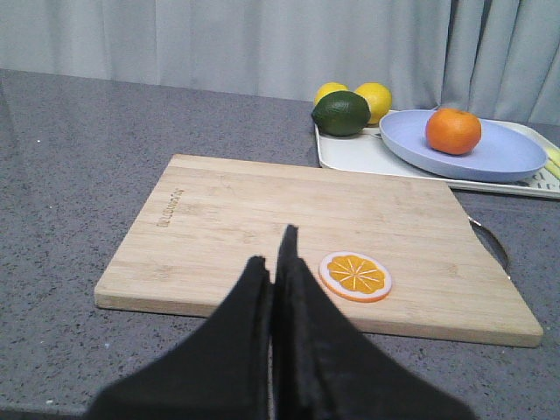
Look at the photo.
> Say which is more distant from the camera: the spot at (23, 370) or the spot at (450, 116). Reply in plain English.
The spot at (450, 116) is further away.
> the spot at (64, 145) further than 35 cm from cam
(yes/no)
Yes.
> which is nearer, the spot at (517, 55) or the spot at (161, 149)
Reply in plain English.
It looks like the spot at (161, 149) is nearer.
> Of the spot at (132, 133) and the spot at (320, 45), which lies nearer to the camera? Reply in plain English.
That would be the spot at (132, 133).
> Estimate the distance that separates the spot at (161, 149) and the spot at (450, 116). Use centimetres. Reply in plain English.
My estimate is 39.6 cm.
